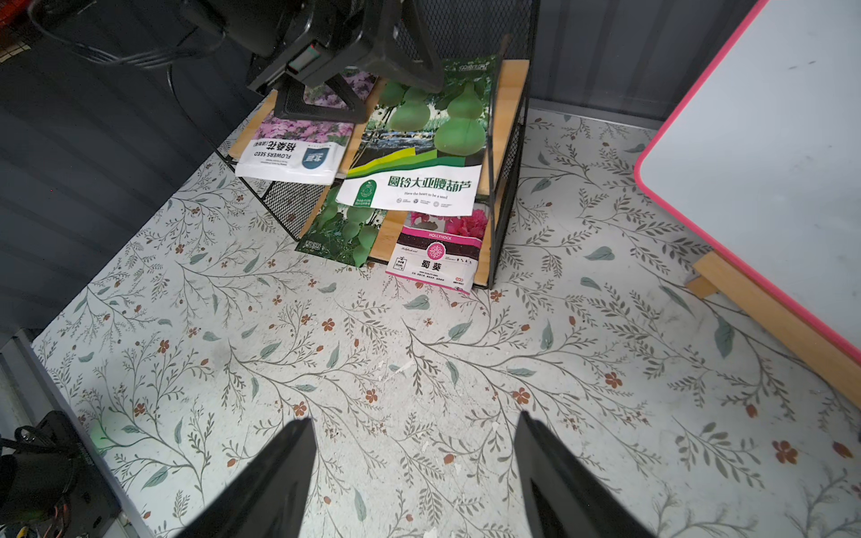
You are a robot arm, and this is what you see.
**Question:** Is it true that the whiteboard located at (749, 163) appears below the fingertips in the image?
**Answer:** no

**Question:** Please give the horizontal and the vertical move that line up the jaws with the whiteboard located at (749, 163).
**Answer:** 284 millimeters to the right, 44 millimeters up

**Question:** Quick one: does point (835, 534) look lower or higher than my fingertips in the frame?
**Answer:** lower

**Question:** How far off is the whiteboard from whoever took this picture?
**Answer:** 259 millimeters

